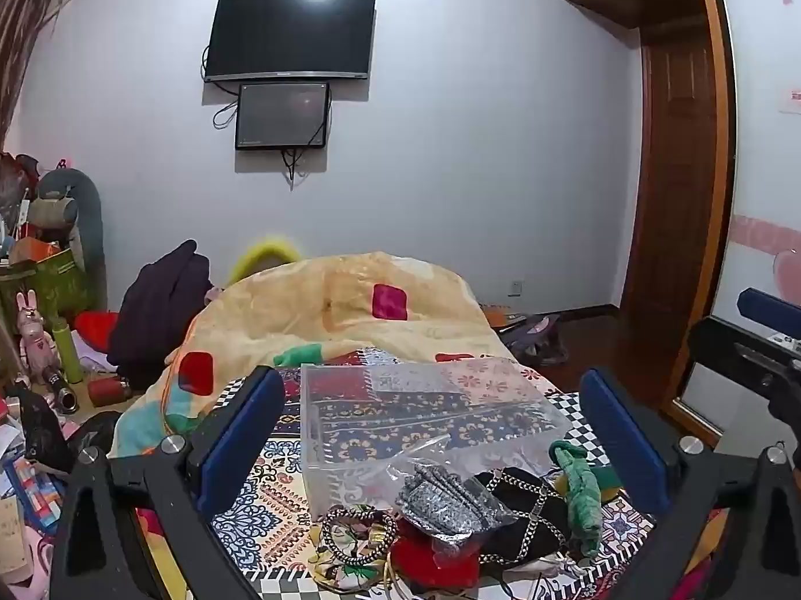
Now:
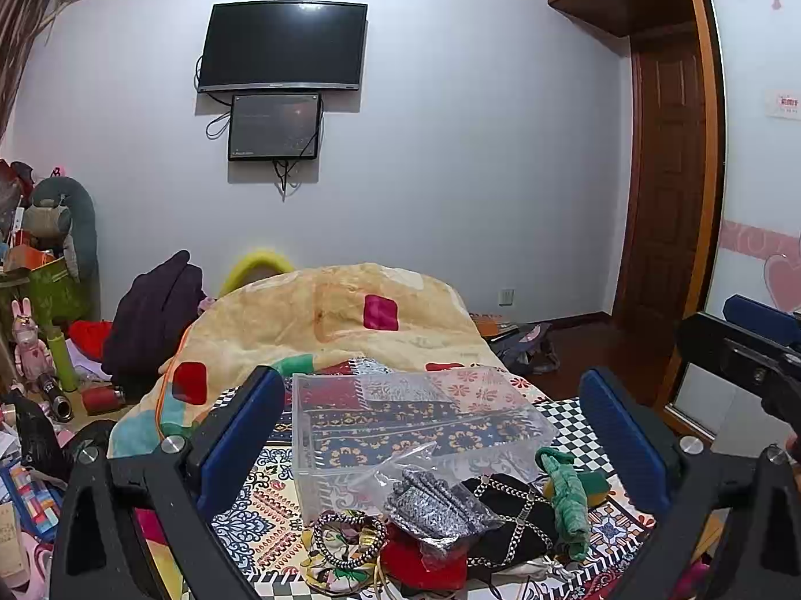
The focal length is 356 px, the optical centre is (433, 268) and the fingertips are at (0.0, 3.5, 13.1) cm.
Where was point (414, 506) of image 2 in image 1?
[427, 501]
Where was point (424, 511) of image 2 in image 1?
[437, 506]
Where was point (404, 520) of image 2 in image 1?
[416, 516]
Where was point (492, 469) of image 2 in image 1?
[504, 463]
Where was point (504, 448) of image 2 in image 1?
[516, 441]
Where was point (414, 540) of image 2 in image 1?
[425, 537]
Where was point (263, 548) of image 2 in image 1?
[270, 544]
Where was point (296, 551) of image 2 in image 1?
[303, 547]
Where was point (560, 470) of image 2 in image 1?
[574, 464]
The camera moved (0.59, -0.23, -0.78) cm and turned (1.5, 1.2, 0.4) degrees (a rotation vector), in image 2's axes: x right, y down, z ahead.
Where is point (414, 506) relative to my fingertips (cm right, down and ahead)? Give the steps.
Match in image 1: (427, 501)
Lens distortion: too large to triangulate
Depth by eye ≈ 21.5 cm
Right of the camera ≈ -1.4 cm
Down from the camera ≈ 17.2 cm
From the fingertips = (right, down, depth) - fingertips = (-1.4, 17.2, 21.5) - (0.0, 3.5, 13.1) = (-1.4, 13.7, 8.4) cm
If I closed now, would that point be between the fingertips? no
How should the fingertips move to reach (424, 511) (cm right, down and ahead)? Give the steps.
Match in image 1: (437, 506)
Lens distortion: too large to triangulate
Depth by eye ≈ 21.3 cm
Right of the camera ≈ -0.7 cm
Down from the camera ≈ 17.6 cm
From the fingertips = (right, down, depth) - fingertips = (-0.7, 17.6, 21.3) - (0.0, 3.5, 13.1) = (-0.7, 14.1, 8.2) cm
If I closed now, would that point be between the fingertips? no
